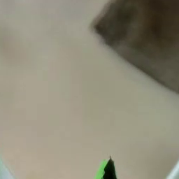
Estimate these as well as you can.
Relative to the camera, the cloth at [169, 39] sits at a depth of 29.4 centimeters.
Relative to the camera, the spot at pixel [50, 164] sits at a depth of 38.1 centimeters.
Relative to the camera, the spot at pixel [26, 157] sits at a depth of 41.1 centimeters.
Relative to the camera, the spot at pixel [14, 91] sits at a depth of 44.3 centimeters.
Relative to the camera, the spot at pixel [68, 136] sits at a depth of 36.8 centimeters.
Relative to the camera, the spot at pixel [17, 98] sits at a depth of 43.7 centimeters.
